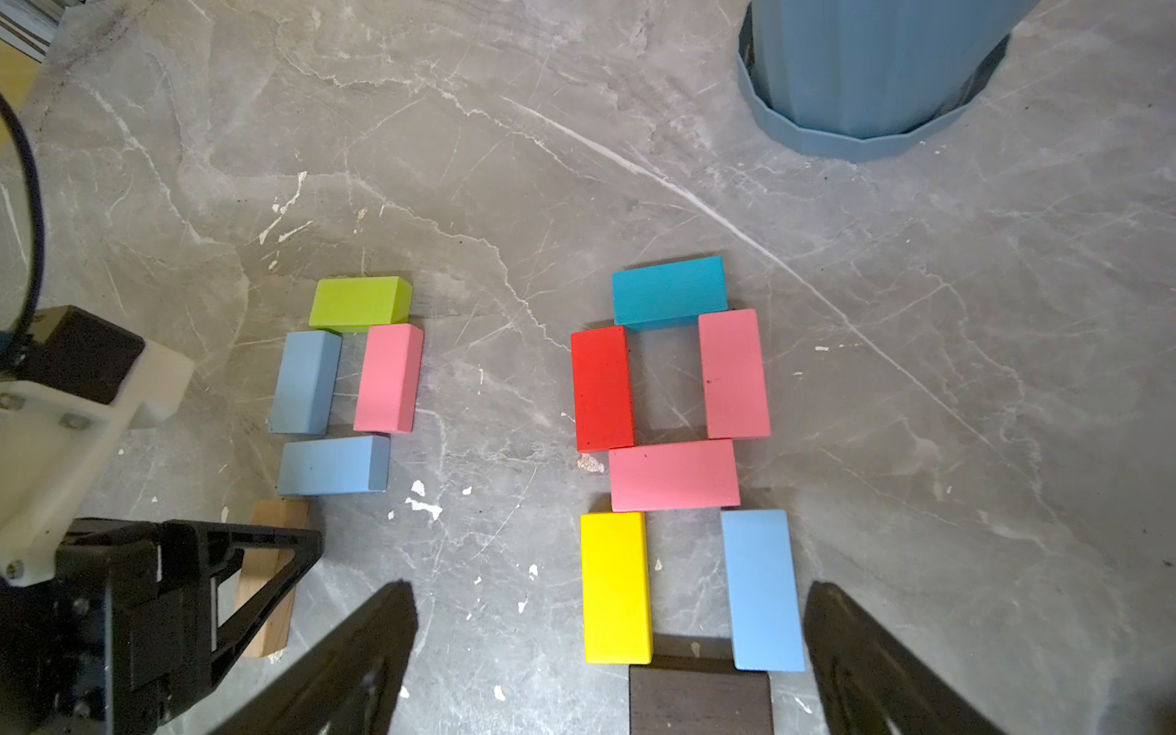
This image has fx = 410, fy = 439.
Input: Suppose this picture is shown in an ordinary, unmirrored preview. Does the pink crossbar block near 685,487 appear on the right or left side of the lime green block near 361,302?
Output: right
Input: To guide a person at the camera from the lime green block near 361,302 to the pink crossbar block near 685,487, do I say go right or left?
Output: right
